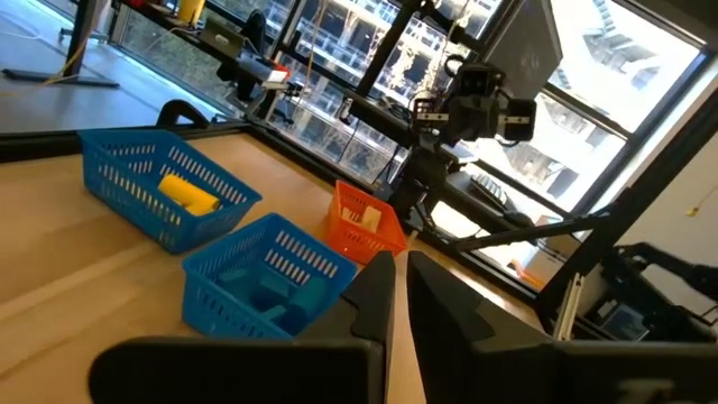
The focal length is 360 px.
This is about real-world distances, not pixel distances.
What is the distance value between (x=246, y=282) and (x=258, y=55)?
207.4 centimetres

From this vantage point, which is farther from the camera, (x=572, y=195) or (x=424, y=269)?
(x=572, y=195)

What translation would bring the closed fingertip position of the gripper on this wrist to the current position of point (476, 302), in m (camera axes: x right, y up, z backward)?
(0.012, 0.000, 0.038)

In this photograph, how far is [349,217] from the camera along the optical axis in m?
0.63

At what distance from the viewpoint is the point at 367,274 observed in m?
0.09

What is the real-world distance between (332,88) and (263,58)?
1.45m

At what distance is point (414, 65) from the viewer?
9.859 ft

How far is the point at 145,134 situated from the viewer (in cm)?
41.7

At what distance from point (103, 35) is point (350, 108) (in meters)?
3.72

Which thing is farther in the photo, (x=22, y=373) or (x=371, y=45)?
(x=371, y=45)

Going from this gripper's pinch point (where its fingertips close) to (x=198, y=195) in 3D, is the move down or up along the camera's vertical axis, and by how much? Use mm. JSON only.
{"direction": "up", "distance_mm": 30}

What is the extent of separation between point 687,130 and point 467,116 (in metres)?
0.40

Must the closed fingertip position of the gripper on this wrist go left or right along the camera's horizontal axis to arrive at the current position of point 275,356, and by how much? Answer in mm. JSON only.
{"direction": "left", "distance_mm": 19}

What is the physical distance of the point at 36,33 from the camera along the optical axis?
302.6 centimetres

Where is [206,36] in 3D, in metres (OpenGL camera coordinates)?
(-0.847, 0.922, -1.965)

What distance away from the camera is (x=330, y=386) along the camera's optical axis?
0.04 meters

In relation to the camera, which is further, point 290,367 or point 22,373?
point 22,373

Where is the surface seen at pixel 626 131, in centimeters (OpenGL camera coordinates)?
(228.4, 63.6, -310.6)

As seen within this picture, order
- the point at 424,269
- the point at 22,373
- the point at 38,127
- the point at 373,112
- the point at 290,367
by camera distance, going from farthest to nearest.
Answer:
the point at 38,127
the point at 373,112
the point at 22,373
the point at 424,269
the point at 290,367

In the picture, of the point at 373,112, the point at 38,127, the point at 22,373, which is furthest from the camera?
the point at 38,127

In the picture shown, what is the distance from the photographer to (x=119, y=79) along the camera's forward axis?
10.439 feet

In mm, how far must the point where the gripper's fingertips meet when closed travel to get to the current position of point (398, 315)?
369

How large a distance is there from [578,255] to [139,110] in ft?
10.44

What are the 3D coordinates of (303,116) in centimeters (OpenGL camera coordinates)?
(-56.3, 85.6, -348.1)

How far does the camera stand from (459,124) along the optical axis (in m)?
0.56

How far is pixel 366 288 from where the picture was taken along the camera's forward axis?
0.257 feet

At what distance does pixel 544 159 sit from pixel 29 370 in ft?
12.15
